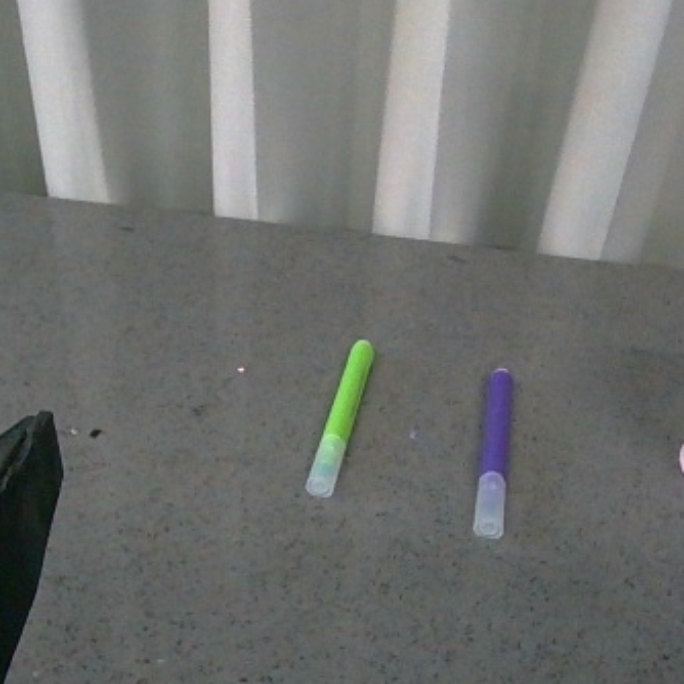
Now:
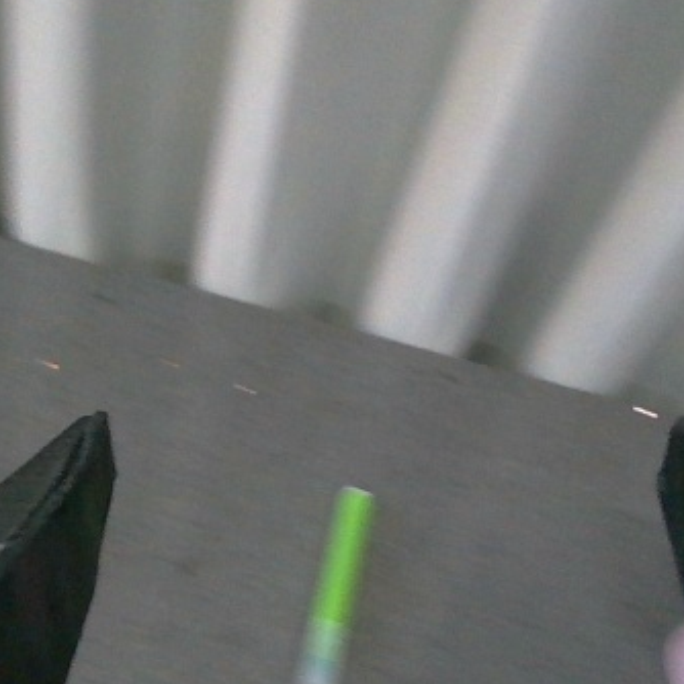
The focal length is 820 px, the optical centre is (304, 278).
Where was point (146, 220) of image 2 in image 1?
[161, 156]
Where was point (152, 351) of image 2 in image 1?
[173, 263]
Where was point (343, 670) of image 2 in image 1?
[343, 473]
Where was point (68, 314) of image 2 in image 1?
[97, 243]
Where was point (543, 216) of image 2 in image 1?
[518, 82]
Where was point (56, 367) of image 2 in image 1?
[85, 281]
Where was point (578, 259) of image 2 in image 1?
[561, 120]
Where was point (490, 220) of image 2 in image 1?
[463, 88]
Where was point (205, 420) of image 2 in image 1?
[221, 308]
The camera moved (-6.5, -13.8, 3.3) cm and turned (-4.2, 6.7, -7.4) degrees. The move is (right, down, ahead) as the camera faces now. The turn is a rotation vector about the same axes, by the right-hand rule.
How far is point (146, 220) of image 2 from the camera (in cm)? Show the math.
Match in image 1: (161, 156)
Lens distortion: small
With the camera's turn undone = (161, 156) rotated by (4.2, -6.7, 7.4) degrees = (79, 65)
Shift in y = 65 - 220 = -155 px
Pixels from centre = 65 - 278 = -213 px
Depth = (focal length * move down - pixels from centre * move ahead) / shift = (820 * (-13.8) - (-213) * 3.3) / (-155) = (-11316 - (-702.9)) / (-155) = -10613.1 / (-155) = 68.5 cm
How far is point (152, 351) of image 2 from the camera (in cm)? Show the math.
Match in image 1: (173, 263)
Lens distortion: small
With the camera's turn undone = (173, 263) rotated by (4.2, -6.7, 7.4) degrees = (79, 178)
Shift in y = 178 - 351 = -173 px
Pixels from centre = 178 - 278 = -100 px
Depth = (focal length * move down - pixels from centre * move ahead) / shift = (820 * (-13.8) - (-100) * 3.3) / (-173) = (-11316 - (-330)) / (-173) = -10986 / (-173) = 63.5 cm
